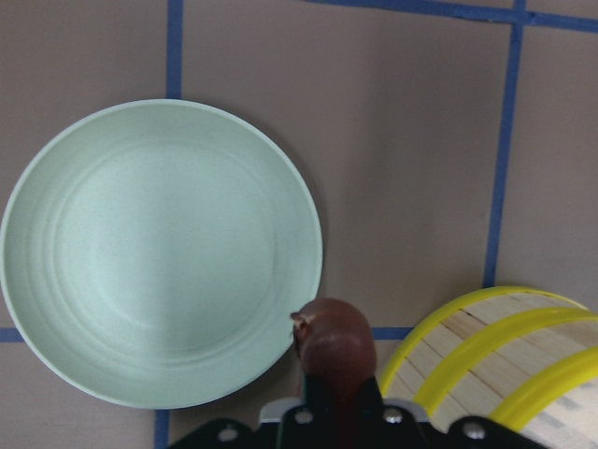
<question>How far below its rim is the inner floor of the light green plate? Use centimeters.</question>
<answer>2.2 centimeters</answer>
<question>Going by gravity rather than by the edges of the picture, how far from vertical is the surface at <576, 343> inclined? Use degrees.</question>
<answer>1 degree</answer>
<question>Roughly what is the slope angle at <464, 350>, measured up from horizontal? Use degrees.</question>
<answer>89 degrees</answer>
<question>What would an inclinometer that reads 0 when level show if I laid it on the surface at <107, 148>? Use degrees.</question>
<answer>34 degrees</answer>
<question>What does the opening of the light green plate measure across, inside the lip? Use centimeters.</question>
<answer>19.1 centimeters</answer>
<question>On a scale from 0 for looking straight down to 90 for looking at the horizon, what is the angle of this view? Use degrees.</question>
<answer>9 degrees</answer>
